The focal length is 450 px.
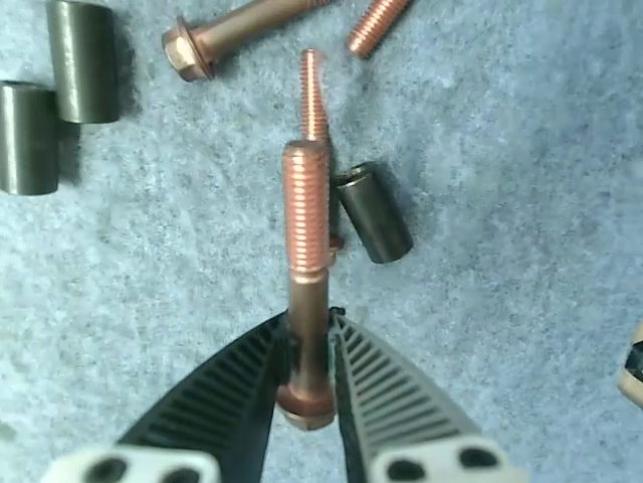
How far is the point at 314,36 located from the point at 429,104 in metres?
0.046

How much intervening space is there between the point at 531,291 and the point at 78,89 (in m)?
0.187

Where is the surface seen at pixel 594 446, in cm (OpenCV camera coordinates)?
(14.5, 11.0, 24.2)

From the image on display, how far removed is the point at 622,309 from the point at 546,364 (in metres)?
0.041

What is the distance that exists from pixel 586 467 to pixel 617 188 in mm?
164

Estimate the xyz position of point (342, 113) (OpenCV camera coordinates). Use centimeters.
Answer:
(0.7, -4.5, 15.9)

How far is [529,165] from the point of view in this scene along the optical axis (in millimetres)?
171

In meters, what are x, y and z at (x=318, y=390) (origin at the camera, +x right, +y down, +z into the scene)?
(-0.001, 0.040, 0.121)

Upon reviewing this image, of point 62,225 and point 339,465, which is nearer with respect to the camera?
point 62,225

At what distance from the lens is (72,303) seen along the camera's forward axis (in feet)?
0.610

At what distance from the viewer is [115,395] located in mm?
208

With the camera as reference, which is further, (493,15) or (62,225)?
(62,225)

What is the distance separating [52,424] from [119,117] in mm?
152

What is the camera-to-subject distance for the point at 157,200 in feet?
0.555

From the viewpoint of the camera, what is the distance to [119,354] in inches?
7.80

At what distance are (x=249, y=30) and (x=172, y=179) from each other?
5.9cm

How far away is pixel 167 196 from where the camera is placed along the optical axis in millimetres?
169

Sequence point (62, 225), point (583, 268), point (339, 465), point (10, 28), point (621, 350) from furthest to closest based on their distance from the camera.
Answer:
point (339, 465), point (621, 350), point (583, 268), point (62, 225), point (10, 28)

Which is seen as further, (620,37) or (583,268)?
(583,268)

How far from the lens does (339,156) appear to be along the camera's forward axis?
0.166 m

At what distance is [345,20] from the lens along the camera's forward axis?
147 mm

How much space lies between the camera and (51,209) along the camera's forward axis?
0.169 metres

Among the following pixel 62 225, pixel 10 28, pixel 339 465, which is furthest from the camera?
pixel 339 465
